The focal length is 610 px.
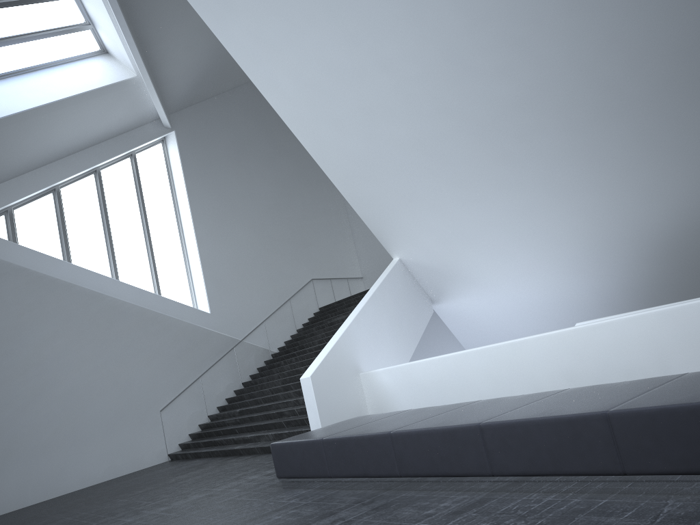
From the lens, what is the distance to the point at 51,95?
540 inches

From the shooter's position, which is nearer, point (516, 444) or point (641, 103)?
point (516, 444)

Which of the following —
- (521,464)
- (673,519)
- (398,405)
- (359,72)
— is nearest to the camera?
(673,519)

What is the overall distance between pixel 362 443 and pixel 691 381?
310 centimetres

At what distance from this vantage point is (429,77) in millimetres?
9839

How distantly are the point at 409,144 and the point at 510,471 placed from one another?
7803 millimetres

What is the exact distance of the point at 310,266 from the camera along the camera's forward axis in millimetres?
22513

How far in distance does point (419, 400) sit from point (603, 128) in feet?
18.0

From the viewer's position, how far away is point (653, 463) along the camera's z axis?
3.98 meters

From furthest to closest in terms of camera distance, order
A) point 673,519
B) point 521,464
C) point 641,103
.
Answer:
point 641,103, point 521,464, point 673,519

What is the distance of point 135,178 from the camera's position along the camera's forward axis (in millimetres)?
17865

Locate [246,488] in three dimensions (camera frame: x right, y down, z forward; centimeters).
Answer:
(-140, 306, 822)

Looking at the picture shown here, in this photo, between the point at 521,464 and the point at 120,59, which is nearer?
the point at 521,464

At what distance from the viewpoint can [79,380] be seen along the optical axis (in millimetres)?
14163

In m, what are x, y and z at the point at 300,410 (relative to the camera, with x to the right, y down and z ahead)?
(-1.03, 3.09, 12.64)

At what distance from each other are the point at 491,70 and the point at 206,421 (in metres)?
12.2

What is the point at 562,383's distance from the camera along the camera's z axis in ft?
28.5

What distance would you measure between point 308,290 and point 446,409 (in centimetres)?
1556

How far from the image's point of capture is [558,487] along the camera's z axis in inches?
180

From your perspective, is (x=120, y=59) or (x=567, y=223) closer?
(x=567, y=223)

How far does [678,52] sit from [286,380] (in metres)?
11.4

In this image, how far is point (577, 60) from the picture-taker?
831 cm

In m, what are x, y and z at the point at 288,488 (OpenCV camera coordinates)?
(-0.75, 2.77, 7.43)
